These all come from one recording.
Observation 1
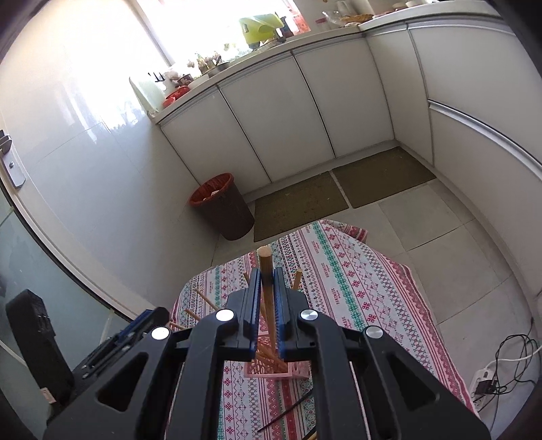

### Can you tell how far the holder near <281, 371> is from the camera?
25.2 cm

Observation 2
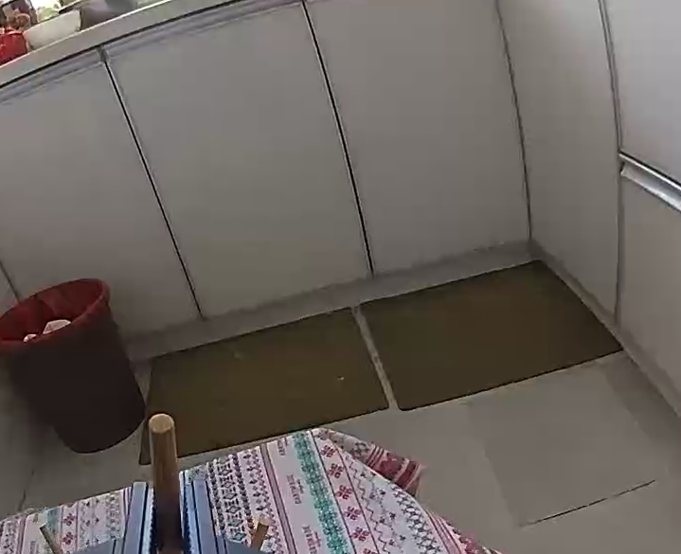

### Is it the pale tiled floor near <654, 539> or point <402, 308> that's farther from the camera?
point <402, 308>

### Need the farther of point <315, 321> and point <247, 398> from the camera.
point <315, 321>

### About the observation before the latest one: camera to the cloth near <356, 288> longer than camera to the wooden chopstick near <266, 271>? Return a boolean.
true

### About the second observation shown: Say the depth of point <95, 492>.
98.4 cm

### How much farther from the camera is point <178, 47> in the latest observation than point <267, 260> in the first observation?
93.1 cm

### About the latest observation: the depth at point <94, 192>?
113.2 cm

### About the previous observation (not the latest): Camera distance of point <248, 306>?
8.4 cm

